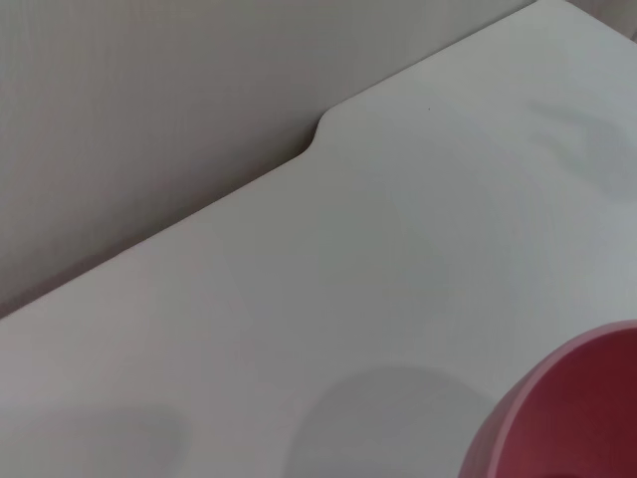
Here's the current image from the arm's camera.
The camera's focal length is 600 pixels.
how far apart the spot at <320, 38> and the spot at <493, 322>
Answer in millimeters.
That's roughly 216 millimeters.

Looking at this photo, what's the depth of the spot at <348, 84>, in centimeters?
47.4 centimeters or so.

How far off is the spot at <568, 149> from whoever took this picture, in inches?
Roughly 19.3 inches.

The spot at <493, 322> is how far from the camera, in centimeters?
Estimated at 36.8 centimeters.

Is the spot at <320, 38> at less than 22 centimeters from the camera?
No

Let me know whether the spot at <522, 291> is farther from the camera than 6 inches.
Yes

